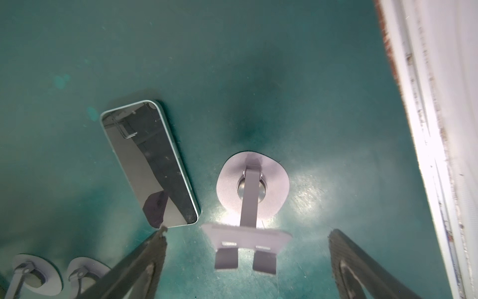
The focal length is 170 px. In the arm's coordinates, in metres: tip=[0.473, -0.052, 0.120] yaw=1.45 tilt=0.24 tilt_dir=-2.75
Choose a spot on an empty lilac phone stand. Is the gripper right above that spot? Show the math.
Empty lilac phone stand: at (252, 186)
Where the gripper would land: (247, 228)
Error right in the picture ≈ -0.002 m
Error up in the picture ≈ -0.005 m (measured in the arm's xy plane; from this camera angle, the point appears above the landing spot)
Picture right, in the arm's axes = (cos(yaw), sin(yaw)) = (cos(1.45), sin(1.45)) = (0.121, 0.993)
Picture up, in the arm's axes = (-sin(yaw), cos(yaw)) = (-0.993, 0.121)
Move = error right * picture right + error up * picture up = -0.002 * (0.121, 0.993) + (-0.005) * (-0.993, 0.121) = (0.005, -0.003) m
Target = tip + move = (0.473, -0.052) + (0.005, -0.003) = (0.478, -0.055) m
Length of the move = sqrt(0.005^2 + (-0.003)^2) = 0.006 m
Lined up (within 0.02 m)? 0.006 < 0.02, so yes
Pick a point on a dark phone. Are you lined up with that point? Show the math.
Dark phone: at (150, 163)
Where the gripper would land: (247, 228)
Error right in the picture ≈ -0.123 m
Error up in the picture ≈ 0.004 m
Picture right, in the arm's axes = (cos(yaw), sin(yaw)) = (cos(1.45), sin(1.45)) = (0.121, 0.993)
Picture up, in the arm's axes = (-sin(yaw), cos(yaw)) = (-0.993, 0.121)
Move = error right * picture right + error up * picture up = -0.123 * (0.121, 0.993) + 0.004 * (-0.993, 0.121) = (-0.019, -0.122) m
Target = tip + move = (0.473, -0.052) + (-0.019, -0.122) = (0.454, -0.174) m
Length of the move = sqrt((-0.019)^2 + (-0.122)^2) = 0.123 m
Lined up (within 0.02 m)? 0.123 >= 0.02, so no
